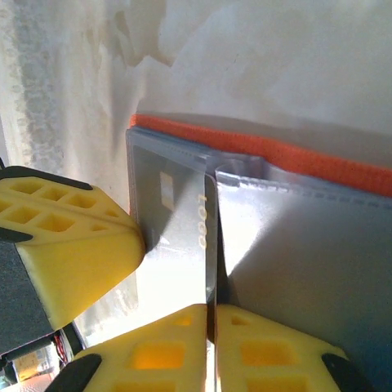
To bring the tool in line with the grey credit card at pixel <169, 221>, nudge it left.
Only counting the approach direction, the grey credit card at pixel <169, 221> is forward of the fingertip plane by 1.0 inches.
